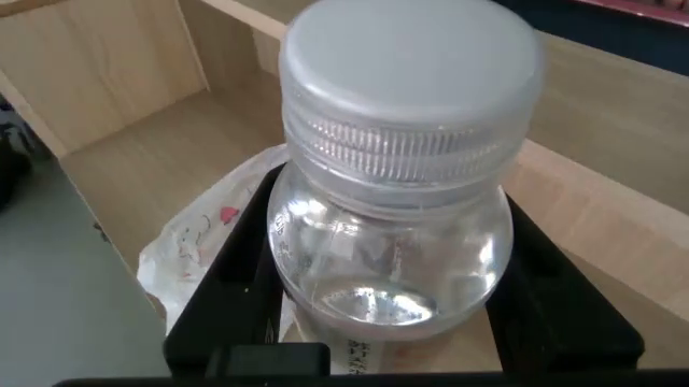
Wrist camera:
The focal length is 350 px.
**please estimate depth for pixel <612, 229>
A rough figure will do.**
About 0.44 m from the camera.

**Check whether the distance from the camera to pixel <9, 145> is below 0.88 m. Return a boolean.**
False

